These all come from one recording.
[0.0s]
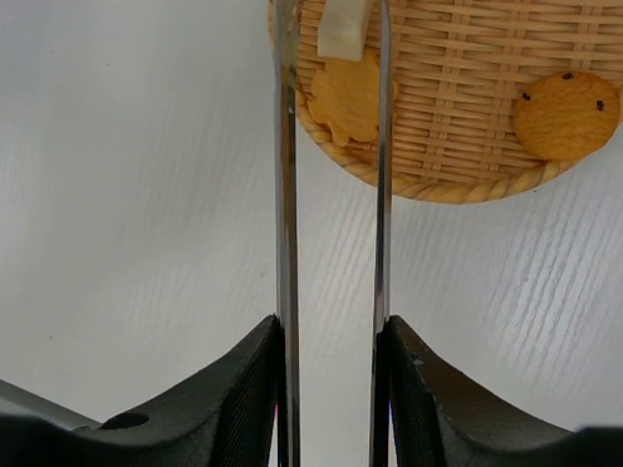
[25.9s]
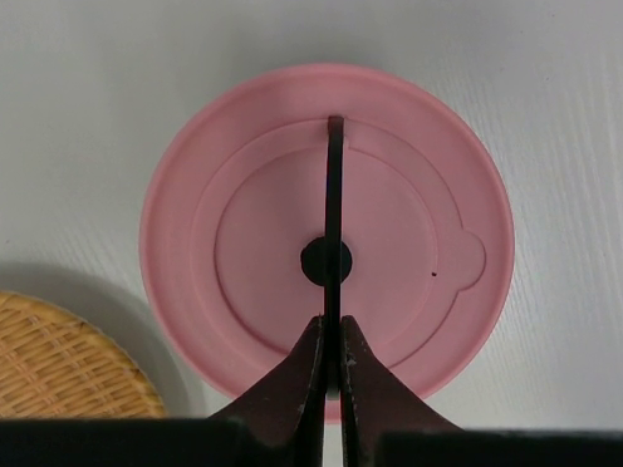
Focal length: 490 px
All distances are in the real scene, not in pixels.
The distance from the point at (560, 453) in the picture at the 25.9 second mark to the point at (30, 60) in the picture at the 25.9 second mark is 0.26 m.
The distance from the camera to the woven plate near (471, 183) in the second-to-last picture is 0.23 m.
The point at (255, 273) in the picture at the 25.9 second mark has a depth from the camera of 0.17 m.
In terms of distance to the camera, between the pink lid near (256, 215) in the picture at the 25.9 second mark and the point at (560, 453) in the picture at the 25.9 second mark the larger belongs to the pink lid near (256, 215) in the picture at the 25.9 second mark.
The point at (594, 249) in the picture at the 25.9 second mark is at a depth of 0.24 m.
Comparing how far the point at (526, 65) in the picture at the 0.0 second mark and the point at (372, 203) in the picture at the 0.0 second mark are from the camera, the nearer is the point at (526, 65) in the picture at the 0.0 second mark.
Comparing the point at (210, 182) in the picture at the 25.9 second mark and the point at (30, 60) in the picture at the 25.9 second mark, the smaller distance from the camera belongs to the point at (210, 182) in the picture at the 25.9 second mark.
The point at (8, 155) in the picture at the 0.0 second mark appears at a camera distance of 0.31 m.
